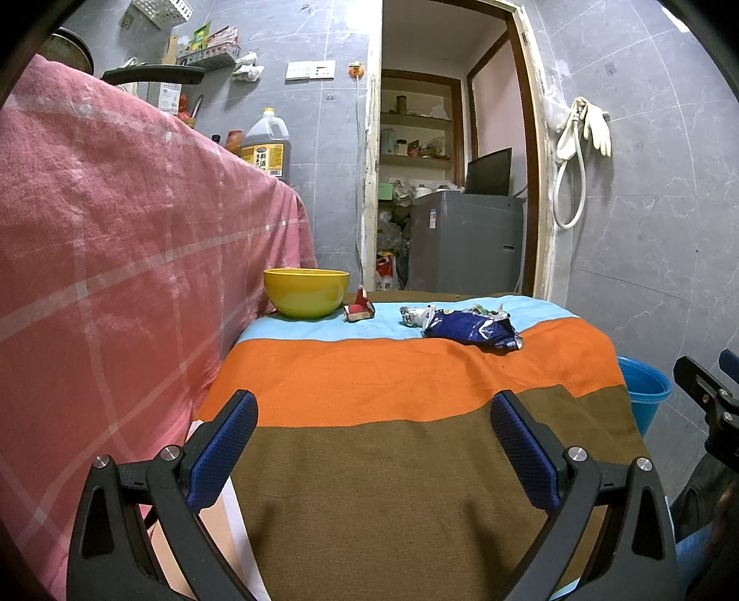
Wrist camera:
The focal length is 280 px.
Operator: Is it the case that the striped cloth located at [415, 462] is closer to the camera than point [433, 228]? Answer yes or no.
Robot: yes
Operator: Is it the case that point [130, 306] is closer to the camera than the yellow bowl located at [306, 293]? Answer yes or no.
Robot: yes
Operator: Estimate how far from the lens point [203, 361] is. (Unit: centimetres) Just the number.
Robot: 26.4
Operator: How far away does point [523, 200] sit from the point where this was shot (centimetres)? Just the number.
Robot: 125.8
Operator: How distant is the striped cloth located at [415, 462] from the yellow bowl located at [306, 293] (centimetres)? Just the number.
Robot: 28.5
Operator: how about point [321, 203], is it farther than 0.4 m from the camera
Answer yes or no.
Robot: yes
